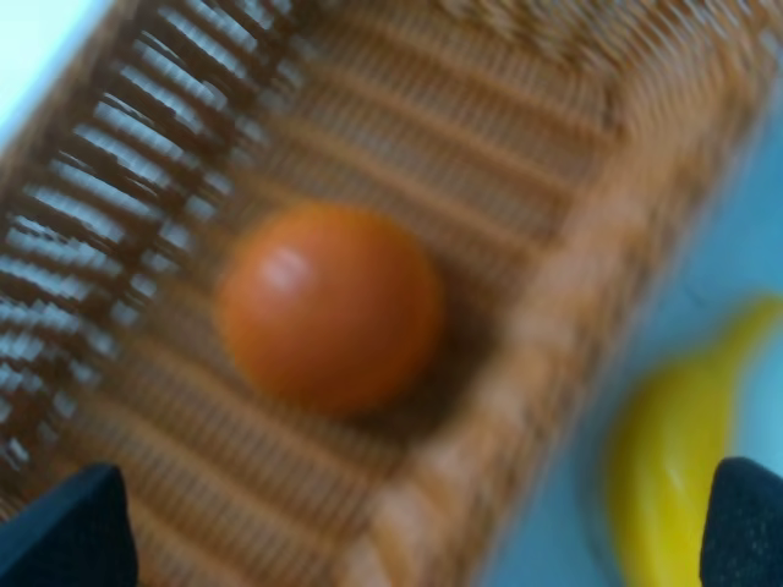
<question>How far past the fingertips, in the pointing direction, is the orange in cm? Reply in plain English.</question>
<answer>Roughly 10.3 centimeters.</answer>
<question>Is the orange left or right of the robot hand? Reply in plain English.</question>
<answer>I'd say left.</answer>
